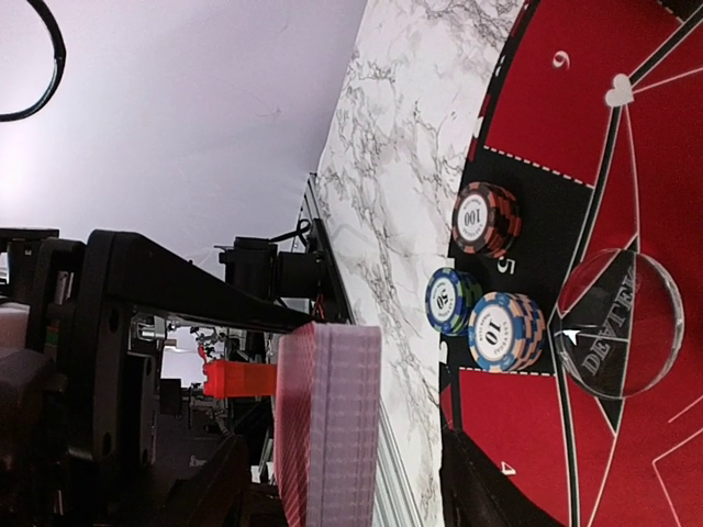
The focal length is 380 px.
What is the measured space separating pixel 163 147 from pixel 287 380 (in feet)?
1.91

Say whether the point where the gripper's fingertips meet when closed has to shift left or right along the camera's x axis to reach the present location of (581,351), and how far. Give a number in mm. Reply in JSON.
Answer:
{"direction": "right", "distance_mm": 100}

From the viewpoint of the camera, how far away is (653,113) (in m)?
0.11

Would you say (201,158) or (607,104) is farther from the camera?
(201,158)

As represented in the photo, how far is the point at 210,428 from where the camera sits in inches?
115.39

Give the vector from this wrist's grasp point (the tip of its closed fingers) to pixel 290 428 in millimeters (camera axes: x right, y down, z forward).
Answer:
(-17, -2, 11)

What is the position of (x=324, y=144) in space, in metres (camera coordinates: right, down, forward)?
(-0.031, -0.198, 0.627)

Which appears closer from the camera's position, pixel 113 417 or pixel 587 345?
pixel 113 417

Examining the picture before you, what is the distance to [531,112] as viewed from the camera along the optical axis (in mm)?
179

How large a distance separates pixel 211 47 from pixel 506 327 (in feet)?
1.77

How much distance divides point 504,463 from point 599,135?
0.569 ft

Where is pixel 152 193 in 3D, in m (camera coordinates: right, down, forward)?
(-0.345, -0.121, 0.622)

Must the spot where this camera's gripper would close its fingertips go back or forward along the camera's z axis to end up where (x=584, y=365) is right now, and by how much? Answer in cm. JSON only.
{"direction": "forward", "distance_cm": 4.0}

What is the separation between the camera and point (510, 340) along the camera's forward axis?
163 mm

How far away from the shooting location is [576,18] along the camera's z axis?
5.55 inches

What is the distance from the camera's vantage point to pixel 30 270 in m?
0.30

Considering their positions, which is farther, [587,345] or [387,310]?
[387,310]

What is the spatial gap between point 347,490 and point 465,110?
0.24 m

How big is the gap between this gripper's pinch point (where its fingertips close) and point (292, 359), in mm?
33

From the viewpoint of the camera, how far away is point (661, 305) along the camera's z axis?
105mm

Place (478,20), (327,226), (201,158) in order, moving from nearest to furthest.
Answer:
(478,20)
(327,226)
(201,158)

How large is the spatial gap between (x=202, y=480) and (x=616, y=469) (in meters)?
0.15

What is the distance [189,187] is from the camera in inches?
24.87

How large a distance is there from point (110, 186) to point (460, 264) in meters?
0.63

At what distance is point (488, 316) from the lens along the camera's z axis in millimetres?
179

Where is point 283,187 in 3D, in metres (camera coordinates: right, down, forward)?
(-0.106, -0.132, 0.672)

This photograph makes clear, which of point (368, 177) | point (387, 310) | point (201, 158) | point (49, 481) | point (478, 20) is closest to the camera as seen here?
point (49, 481)
